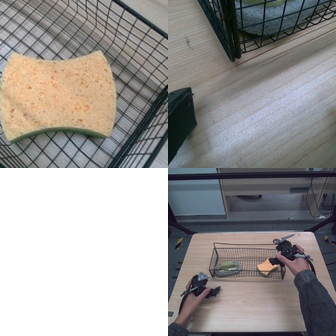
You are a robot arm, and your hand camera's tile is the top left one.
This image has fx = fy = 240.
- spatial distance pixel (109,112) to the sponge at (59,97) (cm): 4.4
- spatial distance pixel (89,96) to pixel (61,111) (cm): 2.7
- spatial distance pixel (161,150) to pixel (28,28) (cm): 18.1
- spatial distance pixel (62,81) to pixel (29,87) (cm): 2.9
